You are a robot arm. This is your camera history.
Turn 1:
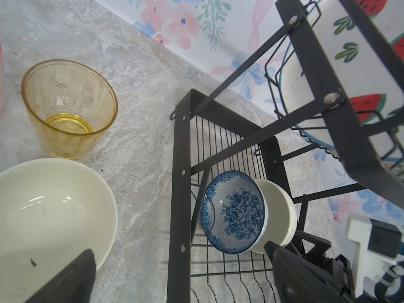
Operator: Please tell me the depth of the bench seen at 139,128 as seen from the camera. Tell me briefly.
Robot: The depth is 31.2cm.
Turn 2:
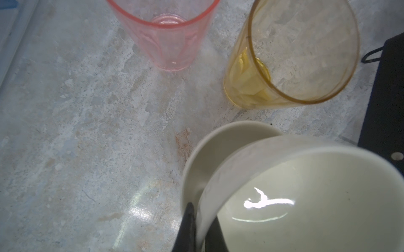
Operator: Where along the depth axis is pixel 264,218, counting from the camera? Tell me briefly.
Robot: 12.2cm from the camera.
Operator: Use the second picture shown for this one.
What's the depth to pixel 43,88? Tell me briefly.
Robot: It's 15.5cm away.
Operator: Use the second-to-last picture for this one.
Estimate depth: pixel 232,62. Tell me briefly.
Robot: Close to 53.2cm.
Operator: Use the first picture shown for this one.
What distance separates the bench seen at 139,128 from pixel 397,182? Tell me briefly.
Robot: Around 30.3cm, point to point.
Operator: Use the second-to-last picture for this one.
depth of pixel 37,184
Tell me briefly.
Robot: About 17.8cm.
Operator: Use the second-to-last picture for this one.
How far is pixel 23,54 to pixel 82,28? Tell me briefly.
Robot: They're about 11.6cm apart.
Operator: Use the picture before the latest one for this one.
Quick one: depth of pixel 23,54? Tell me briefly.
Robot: That's 23.4cm.
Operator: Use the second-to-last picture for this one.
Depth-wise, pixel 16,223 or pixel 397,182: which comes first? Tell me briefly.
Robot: That's pixel 397,182.
